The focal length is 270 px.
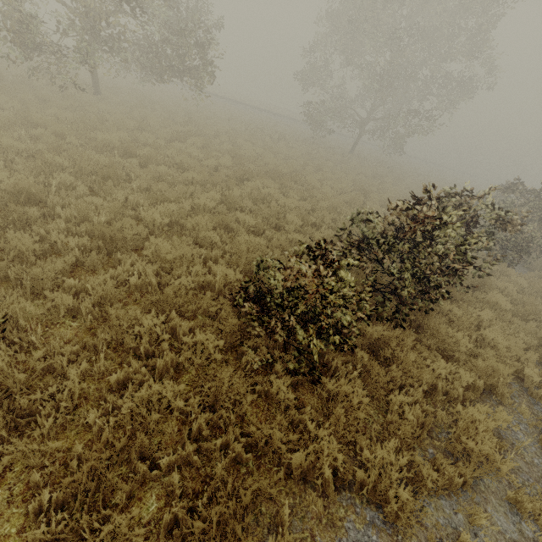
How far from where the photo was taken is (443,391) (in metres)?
5.05

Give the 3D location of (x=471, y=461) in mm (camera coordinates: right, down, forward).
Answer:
(2812, 2681, 3805)

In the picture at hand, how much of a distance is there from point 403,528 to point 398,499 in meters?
0.27

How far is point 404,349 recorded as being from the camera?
5.30 meters

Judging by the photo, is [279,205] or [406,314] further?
[279,205]

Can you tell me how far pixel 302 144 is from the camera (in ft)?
76.9

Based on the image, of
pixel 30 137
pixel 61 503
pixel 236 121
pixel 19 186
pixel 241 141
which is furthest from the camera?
pixel 236 121

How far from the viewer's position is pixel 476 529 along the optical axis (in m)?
3.33

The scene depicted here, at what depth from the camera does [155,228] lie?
6461 mm

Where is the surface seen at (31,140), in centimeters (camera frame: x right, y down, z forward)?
(-743, -407, 842)

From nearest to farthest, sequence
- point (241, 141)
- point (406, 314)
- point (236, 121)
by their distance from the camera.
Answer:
point (406, 314) → point (241, 141) → point (236, 121)

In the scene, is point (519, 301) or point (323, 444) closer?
point (323, 444)

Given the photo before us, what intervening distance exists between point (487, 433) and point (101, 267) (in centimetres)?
699

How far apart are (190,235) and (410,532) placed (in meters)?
6.45

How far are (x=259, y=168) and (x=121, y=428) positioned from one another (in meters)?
12.6

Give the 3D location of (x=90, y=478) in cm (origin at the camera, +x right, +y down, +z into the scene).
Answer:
(-167, 191, 251)

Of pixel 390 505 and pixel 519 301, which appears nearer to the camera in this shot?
pixel 390 505

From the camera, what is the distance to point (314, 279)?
365 cm

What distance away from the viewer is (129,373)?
3596 mm

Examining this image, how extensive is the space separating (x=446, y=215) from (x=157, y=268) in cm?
575

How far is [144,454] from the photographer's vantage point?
3.04m

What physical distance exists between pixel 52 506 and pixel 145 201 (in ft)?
20.0

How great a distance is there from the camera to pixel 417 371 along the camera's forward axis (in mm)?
4738
